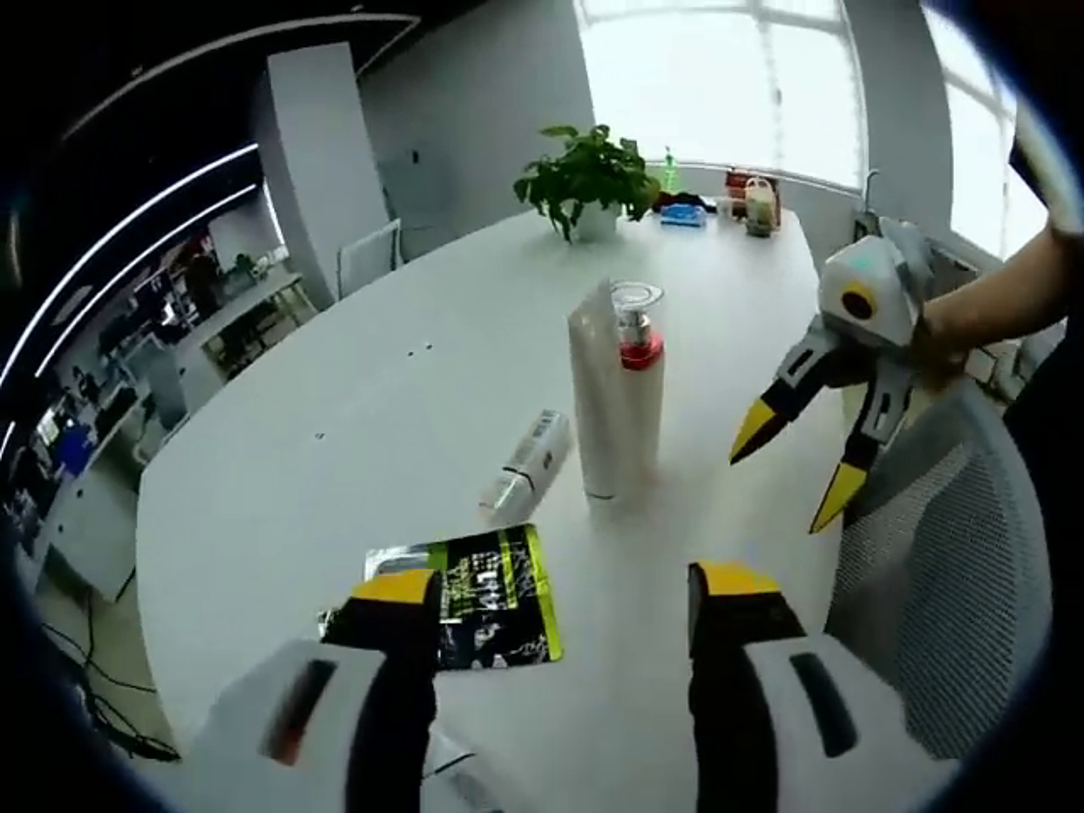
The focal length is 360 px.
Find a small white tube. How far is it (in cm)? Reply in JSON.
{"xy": [525, 463], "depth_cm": 30.9}
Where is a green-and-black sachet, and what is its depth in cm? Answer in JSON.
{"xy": [483, 598], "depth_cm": 24.2}
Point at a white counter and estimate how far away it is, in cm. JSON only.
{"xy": [339, 439], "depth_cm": 42.0}
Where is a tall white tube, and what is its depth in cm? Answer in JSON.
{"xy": [600, 407], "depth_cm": 20.7}
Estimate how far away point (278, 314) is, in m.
2.585
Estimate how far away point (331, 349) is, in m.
0.652
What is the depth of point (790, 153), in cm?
135.7
